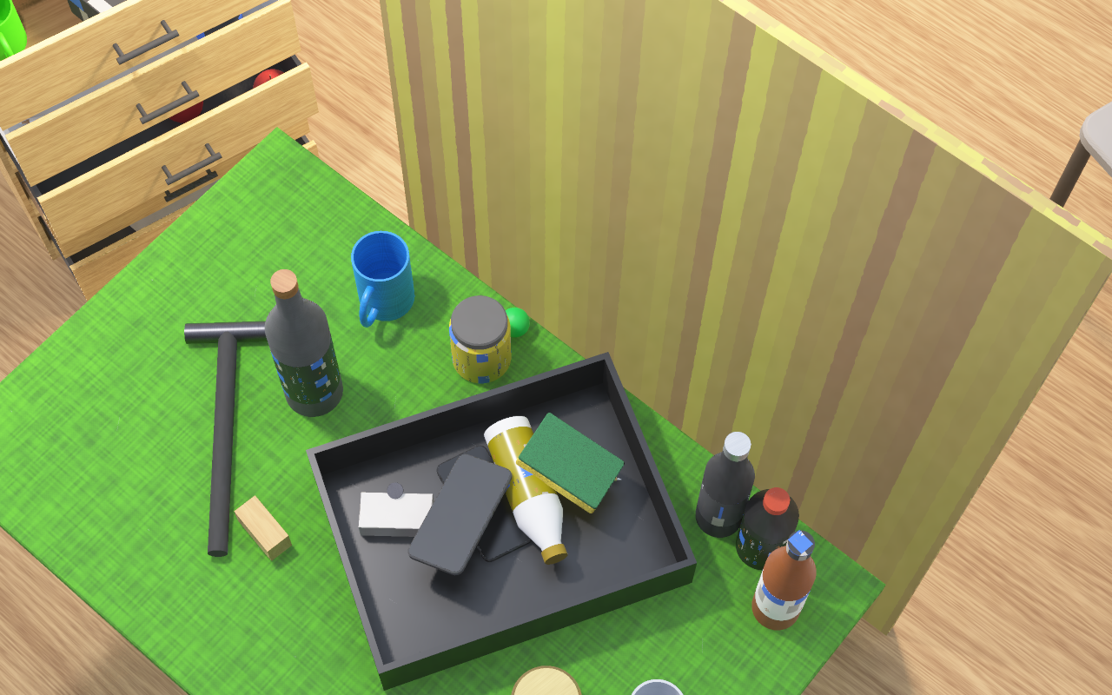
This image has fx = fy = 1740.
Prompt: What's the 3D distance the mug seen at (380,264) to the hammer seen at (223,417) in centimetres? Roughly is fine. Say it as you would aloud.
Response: twenty-nine centimetres

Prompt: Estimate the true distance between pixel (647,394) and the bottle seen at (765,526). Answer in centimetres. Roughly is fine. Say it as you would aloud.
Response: eighty-four centimetres

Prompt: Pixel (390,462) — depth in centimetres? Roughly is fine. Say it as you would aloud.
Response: two hundred twenty-two centimetres

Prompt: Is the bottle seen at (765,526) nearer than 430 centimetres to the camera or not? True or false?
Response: true

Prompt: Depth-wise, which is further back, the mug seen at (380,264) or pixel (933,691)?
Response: pixel (933,691)

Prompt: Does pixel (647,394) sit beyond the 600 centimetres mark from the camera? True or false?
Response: false

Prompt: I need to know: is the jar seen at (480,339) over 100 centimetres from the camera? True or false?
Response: true

